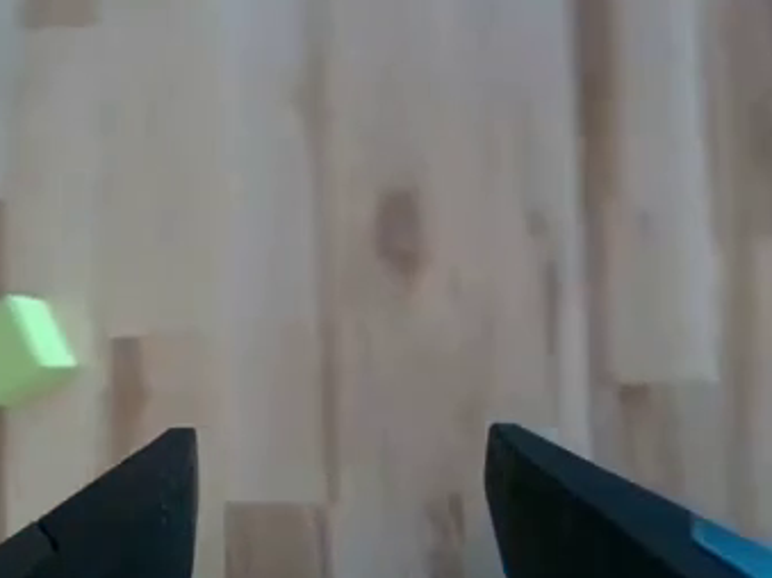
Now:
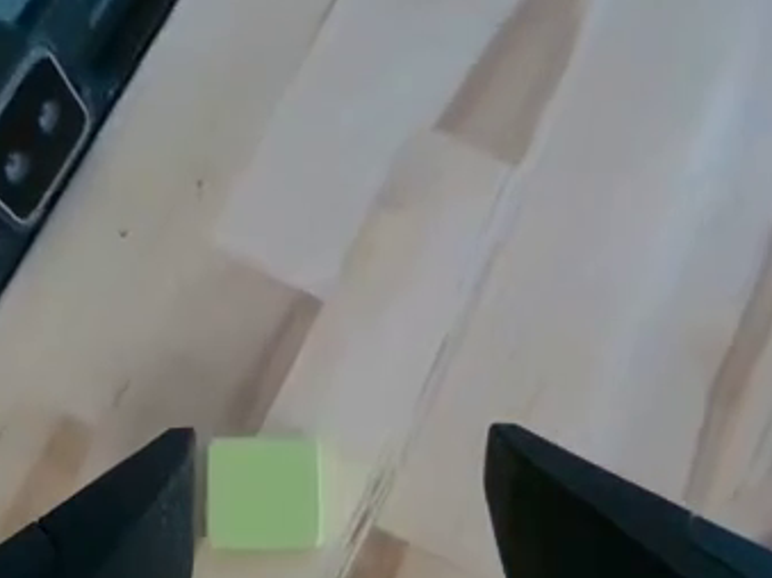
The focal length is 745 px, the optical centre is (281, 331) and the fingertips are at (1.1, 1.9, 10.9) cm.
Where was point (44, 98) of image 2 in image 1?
out of view
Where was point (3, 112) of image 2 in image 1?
out of view
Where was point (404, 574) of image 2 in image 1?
[148, 359]
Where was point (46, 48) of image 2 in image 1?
out of view
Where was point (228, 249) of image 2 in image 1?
out of view
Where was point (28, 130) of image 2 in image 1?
out of view
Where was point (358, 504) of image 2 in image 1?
[92, 328]
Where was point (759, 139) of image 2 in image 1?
out of view
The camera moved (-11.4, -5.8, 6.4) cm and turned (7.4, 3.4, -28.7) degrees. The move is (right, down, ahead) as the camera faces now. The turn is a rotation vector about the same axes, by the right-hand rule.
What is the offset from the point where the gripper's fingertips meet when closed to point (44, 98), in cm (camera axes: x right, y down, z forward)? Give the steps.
Same point in image 1: out of view, so can't triangulate
Depth: about 21.4 cm
Right of the camera = (x - centre x) * depth / focal length = (44 - 281) * 21.4 / 745 = -6.8 cm
Down from the camera = (y - centre y) * depth / focal length = (98 - 331) * 21.4 / 745 = -6.7 cm
Offset = (right, down, depth) - fingertips = (-6.8, -6.7, 21.4) - (1.1, 1.9, 10.9) = (-7.9, -8.6, 10.5) cm
Between the fingers? no
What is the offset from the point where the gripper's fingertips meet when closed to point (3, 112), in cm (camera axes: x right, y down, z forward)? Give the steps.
Same point in image 1: out of view, so can't triangulate
Depth: about 20.1 cm
Right of the camera = (x - centre x) * depth / focal length = (3 - 281) * 20.1 / 745 = -7.5 cm
Down from the camera = (y - centre y) * depth / focal length = (112 - 331) * 20.1 / 745 = -5.9 cm
Offset = (right, down, depth) - fingertips = (-7.5, -5.9, 20.1) - (1.1, 1.9, 10.9) = (-8.6, -7.8, 9.2) cm
Between the fingers? no
